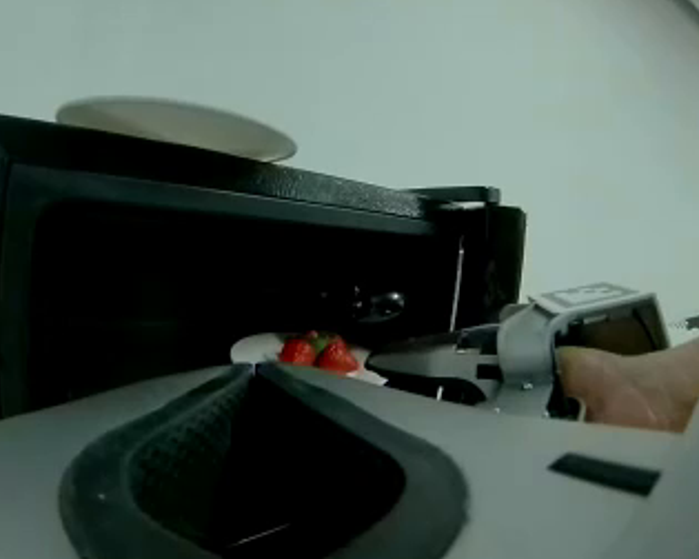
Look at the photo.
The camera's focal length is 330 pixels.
camera-to-point at (18, 329) distance	4 inches
3D distance between the point at (45, 76) and the point at (18, 329)	30 inches
measured depth of the point at (522, 52)	43 inches
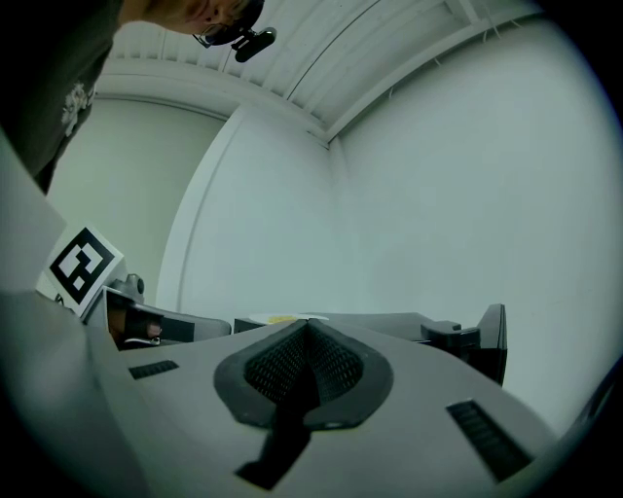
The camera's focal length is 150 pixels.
camera-to-point at (273, 178) distance	36 inches
3D distance between the point at (263, 240) and the point at (312, 205)	19 inches
measured depth of the point at (261, 160)	36 inches
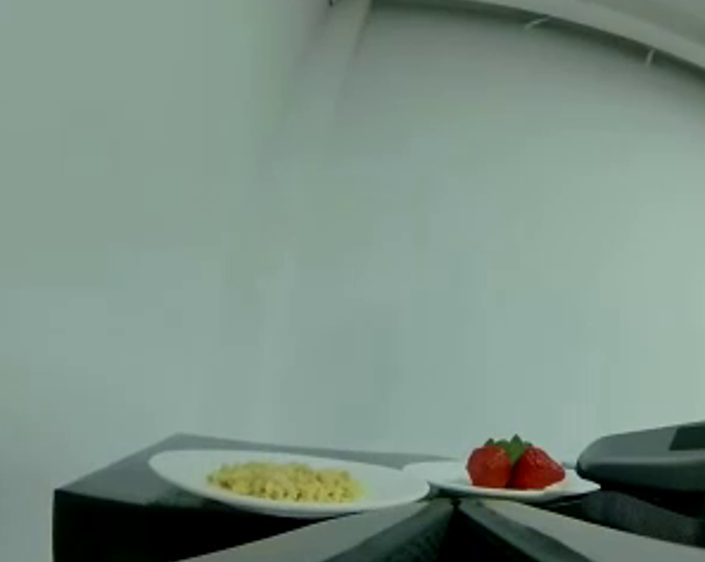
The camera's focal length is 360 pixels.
camera-to-point at (418, 138) distance	44 inches
3D distance between the point at (418, 138) and the point at (513, 169)	13 inches
measured depth of the point at (442, 41)	51 inches
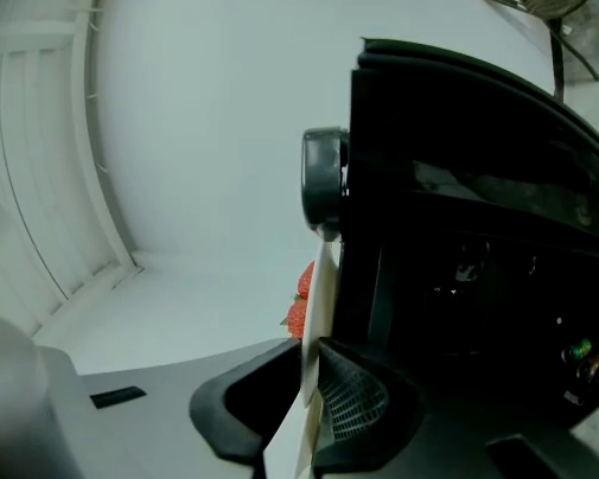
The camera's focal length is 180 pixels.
camera-to-point at (307, 336) distance	4 inches
3D distance between the point at (236, 126) and the point at (257, 333)	36 inches
measured depth of the point at (160, 330)	30 inches
